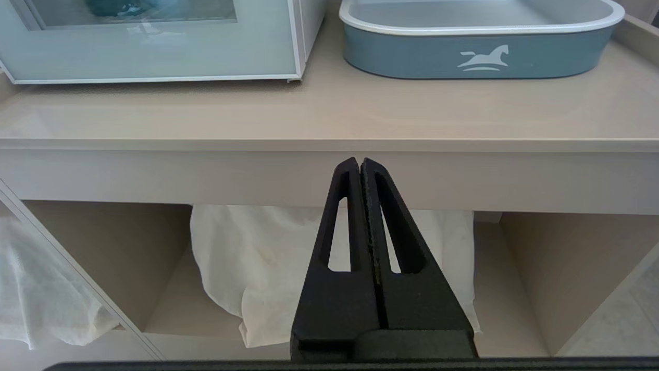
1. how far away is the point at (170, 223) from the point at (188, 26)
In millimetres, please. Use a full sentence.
From the point at (188, 26) to the point at (170, 223) it is 557 millimetres.
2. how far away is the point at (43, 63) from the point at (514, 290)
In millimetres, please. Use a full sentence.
From the point at (514, 290) to the point at (43, 63) it is 887 millimetres.
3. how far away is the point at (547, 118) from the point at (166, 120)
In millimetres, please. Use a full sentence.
From the point at (166, 120) to the point at (547, 118) it is 399 millimetres.
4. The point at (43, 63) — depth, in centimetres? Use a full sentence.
The point at (43, 63) is at a depth of 41.4 centimetres.
